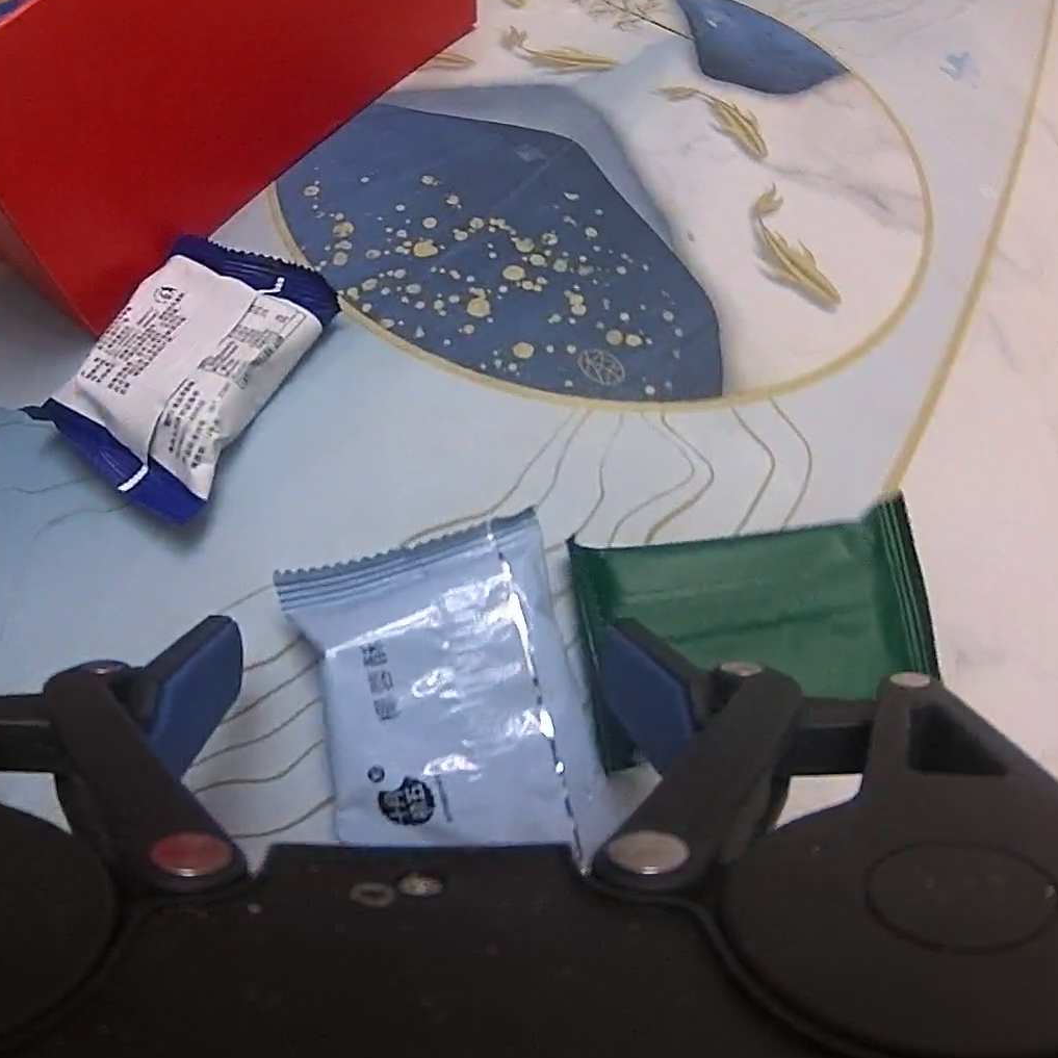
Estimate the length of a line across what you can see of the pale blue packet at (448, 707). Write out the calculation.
Physical size ≈ 5.5 cm
Edge pixels: (324, 738), (582, 676)
Size in the image = sqrt((582 - 324)^2 + (738 - 676)^2) = 265 px
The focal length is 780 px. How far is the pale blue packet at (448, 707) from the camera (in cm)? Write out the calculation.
Depth = focal length * physical size / size in the image = 780 * 5.5 / 265 = 16.2 cm
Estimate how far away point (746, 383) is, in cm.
19.8
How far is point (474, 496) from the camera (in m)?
0.191
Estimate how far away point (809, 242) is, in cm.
21.9
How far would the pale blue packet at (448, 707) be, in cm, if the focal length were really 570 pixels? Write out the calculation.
Depth = focal length * physical size / size in the image = 570 * 5.5 / 265 = 11.8 cm
